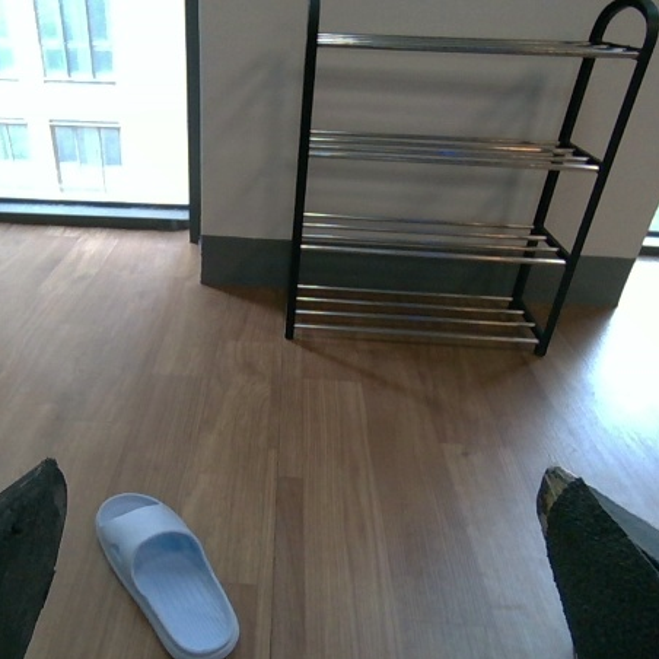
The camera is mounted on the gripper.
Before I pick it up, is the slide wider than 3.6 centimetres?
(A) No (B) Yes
B
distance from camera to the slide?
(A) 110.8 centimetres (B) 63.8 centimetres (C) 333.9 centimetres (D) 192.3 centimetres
B
